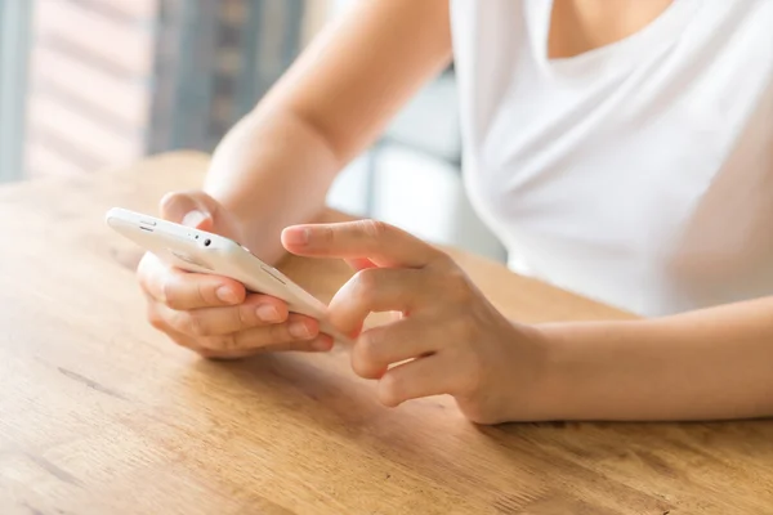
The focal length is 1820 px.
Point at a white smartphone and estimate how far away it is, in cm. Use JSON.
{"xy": [217, 259], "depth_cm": 90.2}
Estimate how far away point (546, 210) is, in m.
1.209
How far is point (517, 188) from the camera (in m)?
1.220
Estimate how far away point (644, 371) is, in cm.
95.3
